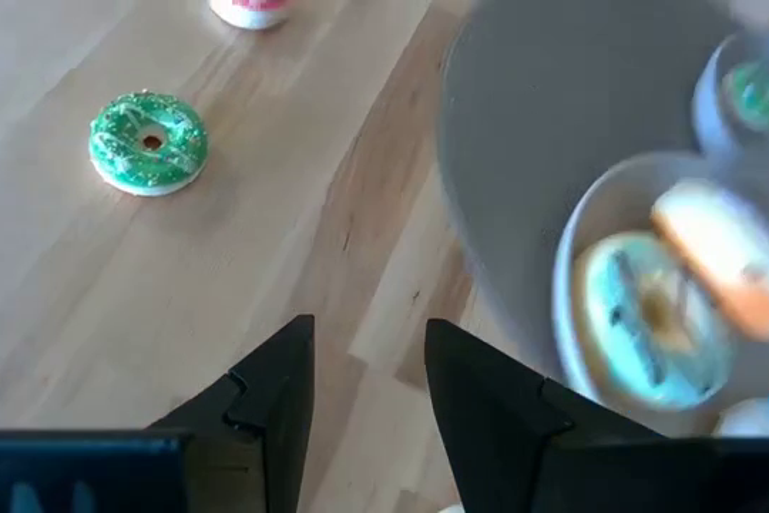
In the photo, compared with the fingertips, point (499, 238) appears higher.
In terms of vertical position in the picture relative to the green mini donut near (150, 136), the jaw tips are further down.
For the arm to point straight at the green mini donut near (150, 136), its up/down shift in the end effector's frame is 3.9 centimetres up.
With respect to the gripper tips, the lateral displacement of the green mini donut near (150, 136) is 9.3 centimetres to the left.
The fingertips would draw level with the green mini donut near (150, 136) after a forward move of 11.1 centimetres.
